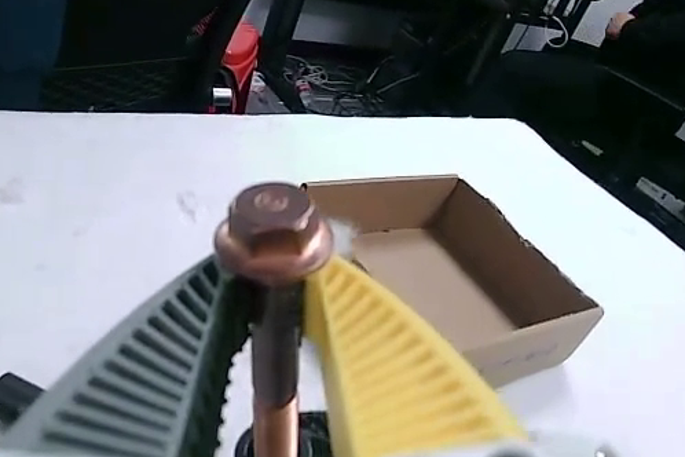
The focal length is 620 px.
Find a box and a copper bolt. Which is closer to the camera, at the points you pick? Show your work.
Box: at (435, 242), depth ≈ 46.9 cm
Copper bolt: at (273, 242), depth ≈ 10.6 cm
Compare the depths: 10.6 < 46.9
Closer: copper bolt
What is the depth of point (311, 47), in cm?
223.7
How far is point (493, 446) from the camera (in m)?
0.080
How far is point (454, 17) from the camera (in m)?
1.951
